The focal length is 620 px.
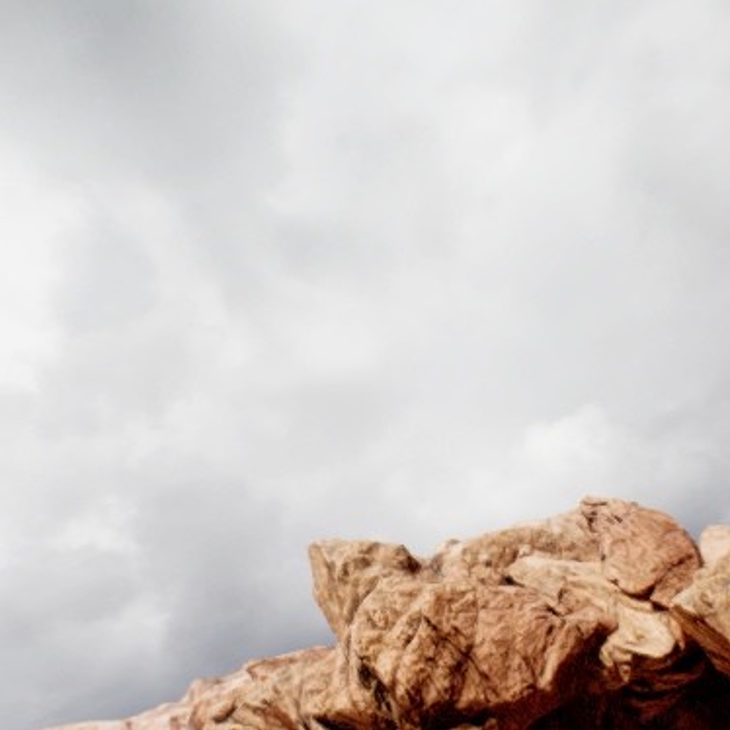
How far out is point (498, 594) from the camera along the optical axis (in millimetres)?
59199

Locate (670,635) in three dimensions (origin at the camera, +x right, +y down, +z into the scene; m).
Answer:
(31.67, 27.87, 57.99)

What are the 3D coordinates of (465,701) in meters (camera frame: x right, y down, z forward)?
(9.41, 31.11, 53.14)

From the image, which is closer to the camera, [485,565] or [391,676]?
[391,676]

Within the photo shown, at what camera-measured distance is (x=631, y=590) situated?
61.1 meters

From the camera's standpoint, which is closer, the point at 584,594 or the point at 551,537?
the point at 584,594

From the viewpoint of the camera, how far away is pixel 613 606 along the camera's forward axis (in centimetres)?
6117

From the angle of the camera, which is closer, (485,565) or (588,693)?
(588,693)

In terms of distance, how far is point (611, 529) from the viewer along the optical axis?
7033 cm

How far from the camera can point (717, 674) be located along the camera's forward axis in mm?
66181

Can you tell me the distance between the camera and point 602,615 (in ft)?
195

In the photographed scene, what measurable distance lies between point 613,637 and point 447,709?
18888mm

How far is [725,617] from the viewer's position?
153 ft

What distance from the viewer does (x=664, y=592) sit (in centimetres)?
6085

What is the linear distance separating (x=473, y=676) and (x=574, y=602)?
49.2ft

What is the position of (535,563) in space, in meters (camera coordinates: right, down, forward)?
(20.01, 23.03, 67.91)

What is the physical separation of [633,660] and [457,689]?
18.8 metres

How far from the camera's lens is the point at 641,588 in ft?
199

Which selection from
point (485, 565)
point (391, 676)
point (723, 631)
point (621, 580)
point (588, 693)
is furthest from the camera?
point (485, 565)

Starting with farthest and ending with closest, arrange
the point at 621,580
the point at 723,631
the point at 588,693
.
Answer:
the point at 621,580 > the point at 588,693 > the point at 723,631

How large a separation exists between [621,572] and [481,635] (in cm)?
1943

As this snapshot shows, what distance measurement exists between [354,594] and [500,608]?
56.2ft

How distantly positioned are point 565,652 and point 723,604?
14790mm
